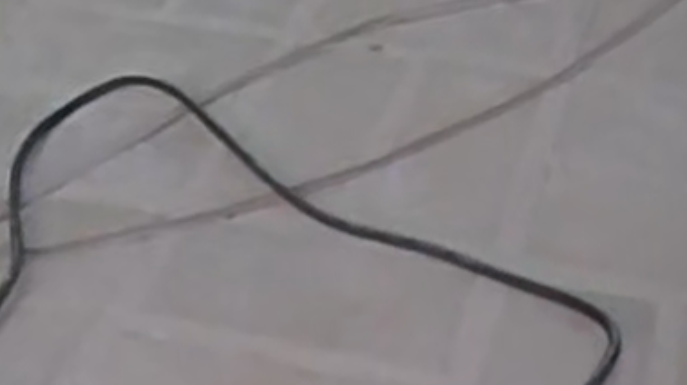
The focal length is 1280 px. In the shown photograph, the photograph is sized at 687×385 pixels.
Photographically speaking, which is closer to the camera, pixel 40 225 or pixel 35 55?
pixel 40 225

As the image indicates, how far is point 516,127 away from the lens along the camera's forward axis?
86.9cm

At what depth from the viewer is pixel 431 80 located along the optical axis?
36.60 inches

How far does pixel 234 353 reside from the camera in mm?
730

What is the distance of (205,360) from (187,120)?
23.1cm

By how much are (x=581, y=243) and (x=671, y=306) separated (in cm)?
7.6

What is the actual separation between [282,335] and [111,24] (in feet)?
1.180

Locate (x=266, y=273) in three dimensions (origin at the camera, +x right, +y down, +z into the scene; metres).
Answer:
(-0.046, 0.049, 0.781)

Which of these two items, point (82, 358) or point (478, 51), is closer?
point (82, 358)

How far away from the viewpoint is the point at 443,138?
0.861m

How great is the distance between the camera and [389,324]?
0.745 metres

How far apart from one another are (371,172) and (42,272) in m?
0.215

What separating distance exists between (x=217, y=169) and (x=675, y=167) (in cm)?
30.3

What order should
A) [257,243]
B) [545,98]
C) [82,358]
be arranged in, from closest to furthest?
[82,358] < [257,243] < [545,98]

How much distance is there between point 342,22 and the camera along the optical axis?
97.9 cm

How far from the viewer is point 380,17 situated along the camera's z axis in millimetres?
974

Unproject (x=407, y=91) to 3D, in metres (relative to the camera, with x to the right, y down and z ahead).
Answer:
(0.046, -0.072, 0.916)

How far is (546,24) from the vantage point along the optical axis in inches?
38.27

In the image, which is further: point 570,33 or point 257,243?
point 570,33

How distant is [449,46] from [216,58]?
0.174 m

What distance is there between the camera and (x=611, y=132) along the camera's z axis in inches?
33.93

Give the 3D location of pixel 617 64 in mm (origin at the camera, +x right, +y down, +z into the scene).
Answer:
(199, -93, 922)

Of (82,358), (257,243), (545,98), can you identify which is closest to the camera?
(82,358)
